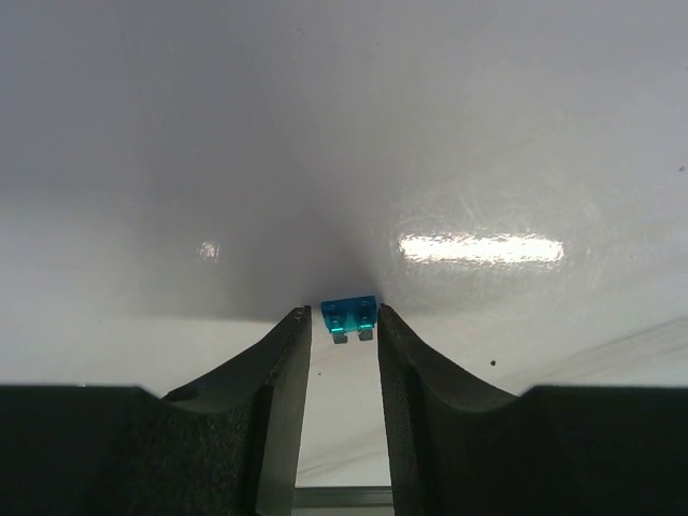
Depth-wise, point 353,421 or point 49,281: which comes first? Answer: point 49,281
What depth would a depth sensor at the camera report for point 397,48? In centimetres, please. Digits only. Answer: 11.3
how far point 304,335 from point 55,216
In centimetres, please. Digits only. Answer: 8.9
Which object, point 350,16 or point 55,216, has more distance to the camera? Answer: point 55,216
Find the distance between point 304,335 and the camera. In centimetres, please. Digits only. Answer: 12.3
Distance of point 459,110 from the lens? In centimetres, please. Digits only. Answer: 12.1
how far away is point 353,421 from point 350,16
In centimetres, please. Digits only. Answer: 15.0
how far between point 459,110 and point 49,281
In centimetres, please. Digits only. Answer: 14.6
